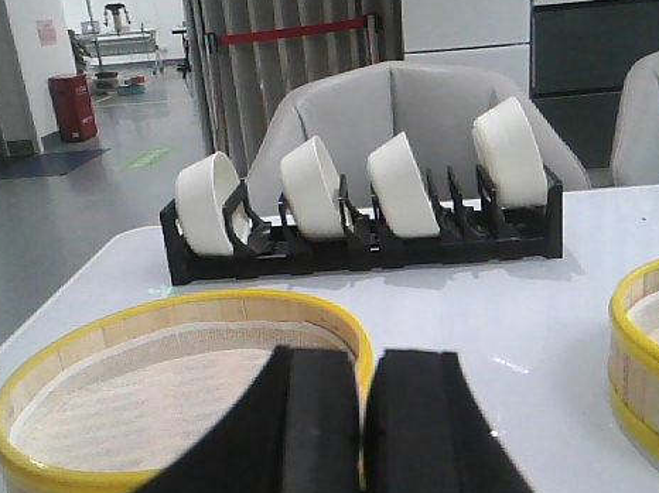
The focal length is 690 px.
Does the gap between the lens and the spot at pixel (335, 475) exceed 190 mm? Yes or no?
no
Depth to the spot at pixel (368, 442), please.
~99 mm
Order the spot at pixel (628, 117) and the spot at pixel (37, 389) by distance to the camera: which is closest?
the spot at pixel (37, 389)
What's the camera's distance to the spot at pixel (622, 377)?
~417 mm
